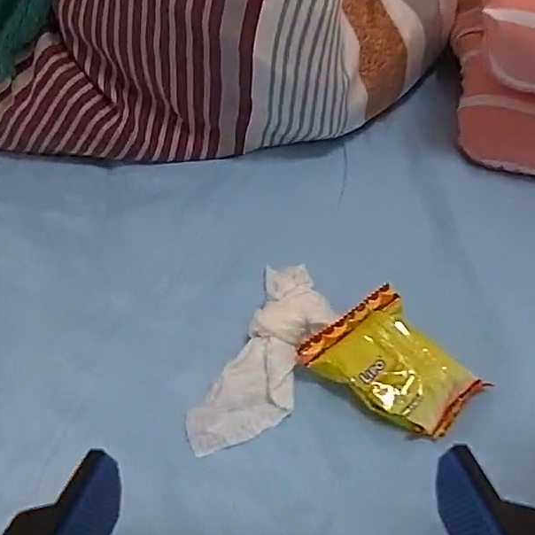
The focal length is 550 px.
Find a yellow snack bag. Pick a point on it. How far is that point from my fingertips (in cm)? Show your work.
Where the fingertips would meet: pixel (277, 460), depth ≈ 13.1 cm
Yellow snack bag: pixel (394, 368), depth ≈ 26.9 cm
Ahead = object depth - fingertip depth = 26.9 - 13.1 = 13.8 cm
Right of the fingertips ≈ 5.9 cm
Down from the fingertips ≈ -0.9 cm
Straight-line distance = √(ahead² + right² + down²) = √(13.8² + 5.9² + (-0.9)²) = 15.0 cm
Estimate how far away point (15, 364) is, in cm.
31.1
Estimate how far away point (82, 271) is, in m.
0.364
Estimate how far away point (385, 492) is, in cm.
24.9
